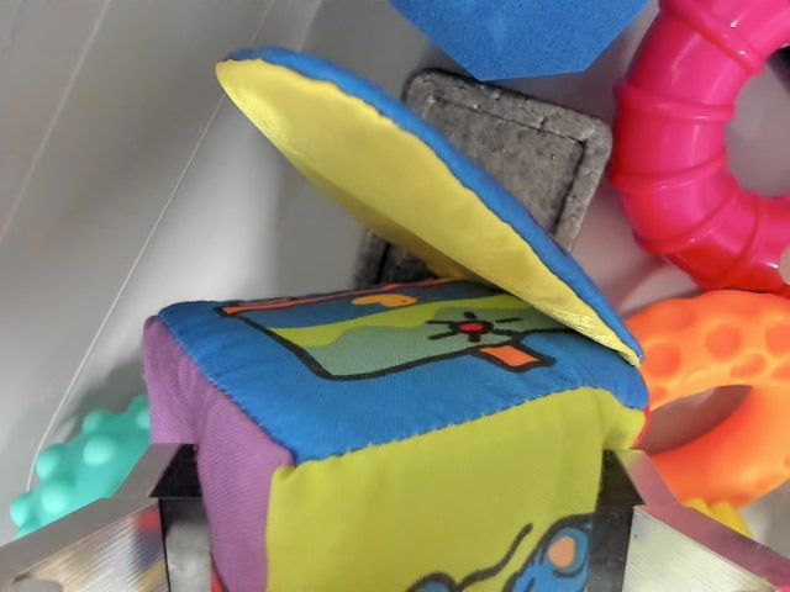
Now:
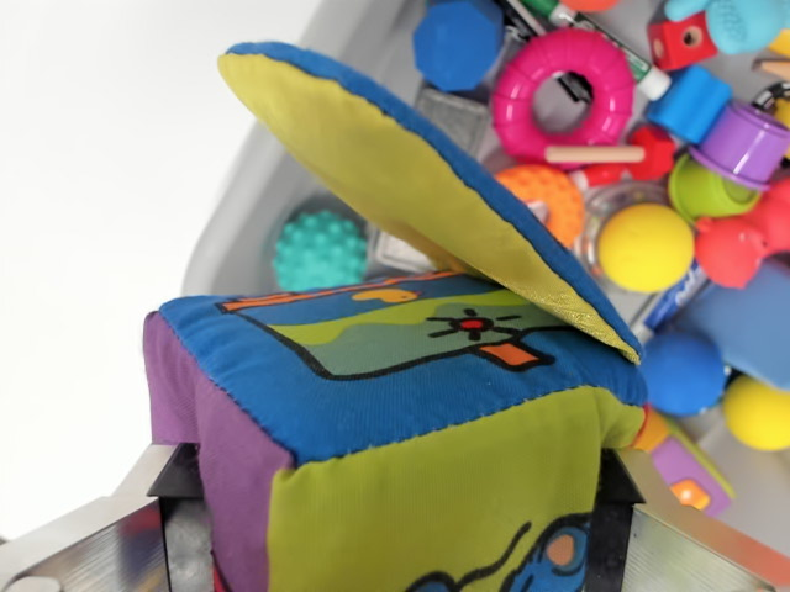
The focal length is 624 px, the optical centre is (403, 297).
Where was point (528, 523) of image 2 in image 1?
moved
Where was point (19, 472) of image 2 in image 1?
out of view
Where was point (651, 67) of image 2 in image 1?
out of view
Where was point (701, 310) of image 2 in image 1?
out of view
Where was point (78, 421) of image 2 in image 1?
out of view
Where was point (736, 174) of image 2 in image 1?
out of view
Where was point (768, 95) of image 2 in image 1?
out of view
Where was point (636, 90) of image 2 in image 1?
out of view
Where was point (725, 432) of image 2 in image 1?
out of view
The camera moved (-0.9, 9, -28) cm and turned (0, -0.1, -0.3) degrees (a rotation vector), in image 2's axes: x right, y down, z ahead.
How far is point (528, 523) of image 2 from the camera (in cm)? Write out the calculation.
Same point in image 1: it moved, so can't triangulate
Depth ≈ 9.0 cm
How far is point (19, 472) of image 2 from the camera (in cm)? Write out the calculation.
Same point in image 1: out of view, so can't triangulate
Depth ≈ 56.5 cm
